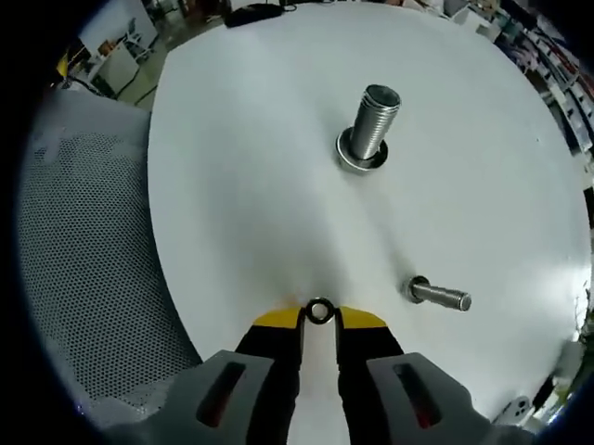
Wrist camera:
I'd like the distance from the camera to pixel <339, 230>.
135 millimetres
Please compute the straight-line distance between pixel <271, 173> and pixel <442, 133>.
168 millimetres
In this picture, how far from the camera is pixel <386, 244>?
132 millimetres
What is the Euclidean distance between pixel <386, 244> and pixel <339, 230>?
36 millimetres
If I'm looking through this camera, how far away is pixel <402, 196>?
138 millimetres
What's the distance to pixel <442, 133> from the camera position?
149 millimetres
please estimate depth for pixel <242, 187>
141 millimetres
What distance separates pixel <271, 173> from the camera?
142 millimetres
